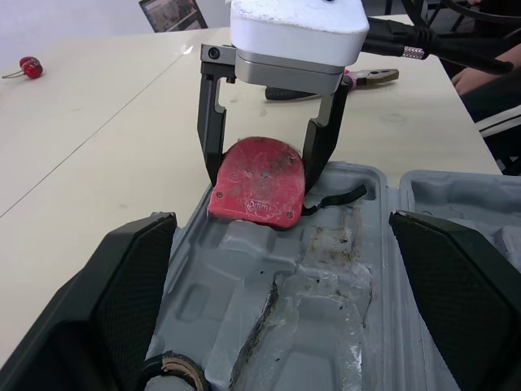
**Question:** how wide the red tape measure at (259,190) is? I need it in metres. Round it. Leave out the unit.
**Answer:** 0.06

